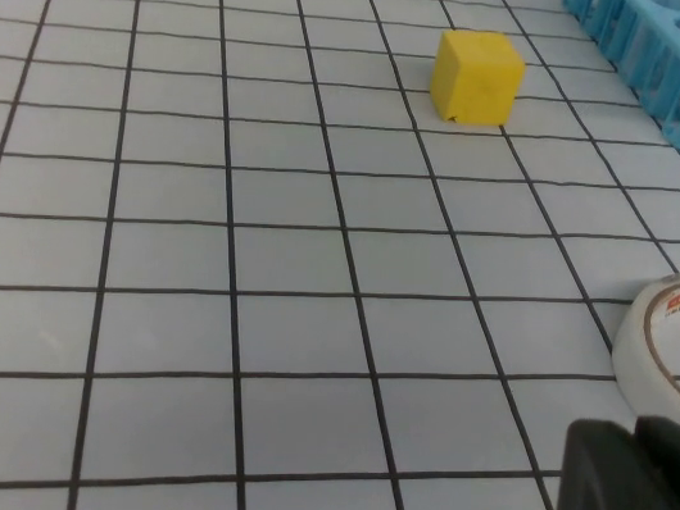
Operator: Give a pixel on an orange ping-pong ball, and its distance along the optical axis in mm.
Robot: I don't see the orange ping-pong ball anywhere in the frame.
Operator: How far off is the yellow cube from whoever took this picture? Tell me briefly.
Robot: The depth of the yellow cube is 425 mm.
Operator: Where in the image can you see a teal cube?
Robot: The camera can't see the teal cube from here.
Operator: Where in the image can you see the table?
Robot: column 173, row 346
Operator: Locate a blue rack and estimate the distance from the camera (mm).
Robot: column 654, row 39, 473 mm
